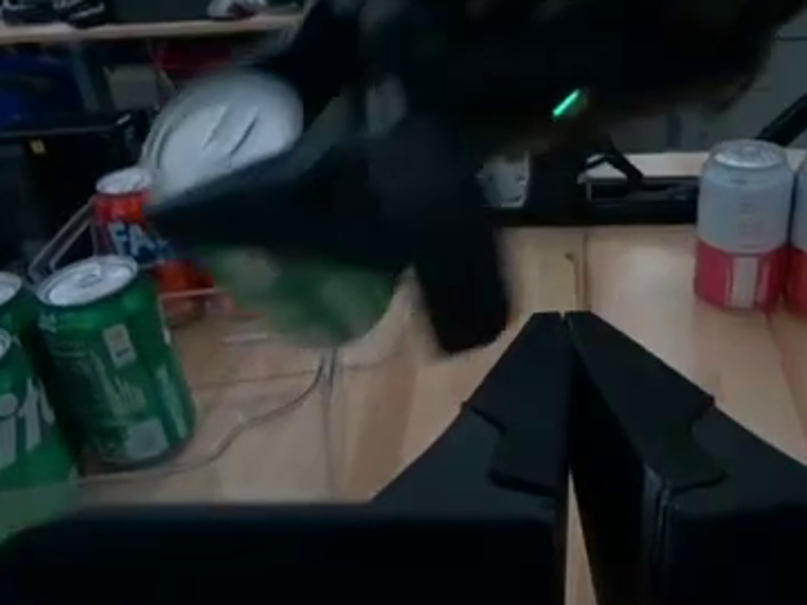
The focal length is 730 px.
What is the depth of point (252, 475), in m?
0.45
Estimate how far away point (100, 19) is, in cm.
279.6
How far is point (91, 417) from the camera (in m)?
0.43
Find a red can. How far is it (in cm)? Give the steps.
Location: (115, 203)
Edge pixels: (109, 174), (178, 322)
Span in the image = √((178 - 109)² + (322 - 174)²) = 163 px
Physical span ≈ 13.3 cm
Distance from the camera = focal length · physical span / span in the image = 730 · 13.3 / 163 = 59.6 cm
